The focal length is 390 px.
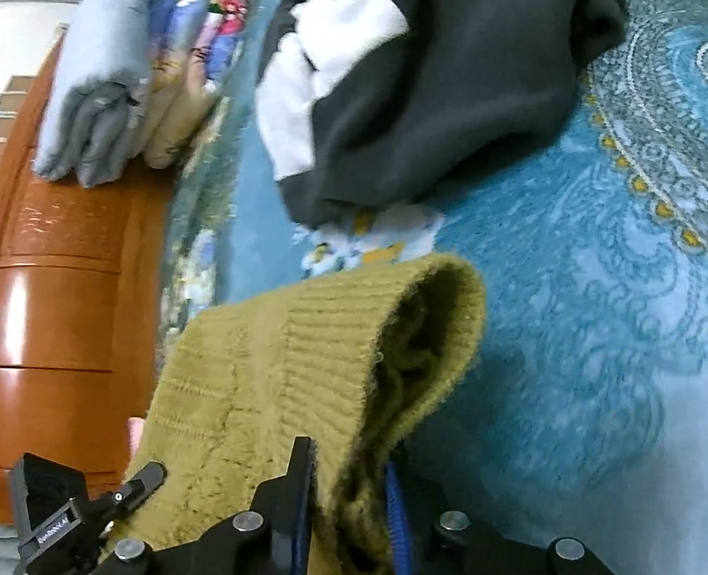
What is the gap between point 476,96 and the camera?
0.19 m

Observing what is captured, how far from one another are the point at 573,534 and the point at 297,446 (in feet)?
0.45

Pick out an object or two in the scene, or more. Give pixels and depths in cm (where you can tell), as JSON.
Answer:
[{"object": "sweater", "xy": [284, 370]}, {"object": "blanket", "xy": [629, 307], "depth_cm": 13.5}, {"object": "glossy orange-brown wooden cabinet", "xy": [39, 345], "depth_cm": 73.6}]

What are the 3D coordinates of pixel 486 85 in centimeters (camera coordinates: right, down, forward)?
(7.2, -11.3, 18.2)

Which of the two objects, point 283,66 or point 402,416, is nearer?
point 402,416

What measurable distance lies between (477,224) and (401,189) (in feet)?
0.16

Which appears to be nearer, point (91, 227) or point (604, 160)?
point (604, 160)

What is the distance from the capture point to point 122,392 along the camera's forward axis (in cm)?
84.8

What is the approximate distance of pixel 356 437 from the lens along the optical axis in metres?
0.09

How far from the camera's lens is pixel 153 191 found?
1018 mm

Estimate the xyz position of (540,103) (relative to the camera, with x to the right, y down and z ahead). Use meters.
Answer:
(0.094, -0.098, 0.165)

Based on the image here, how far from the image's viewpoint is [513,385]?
177 mm

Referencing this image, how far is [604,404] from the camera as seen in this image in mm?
136

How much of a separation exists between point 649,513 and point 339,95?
28.3cm

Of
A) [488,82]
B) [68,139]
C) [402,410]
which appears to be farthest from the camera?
[68,139]

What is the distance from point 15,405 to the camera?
2.152 feet

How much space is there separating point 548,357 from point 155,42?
0.95 metres

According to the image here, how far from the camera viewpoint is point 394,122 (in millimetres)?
228
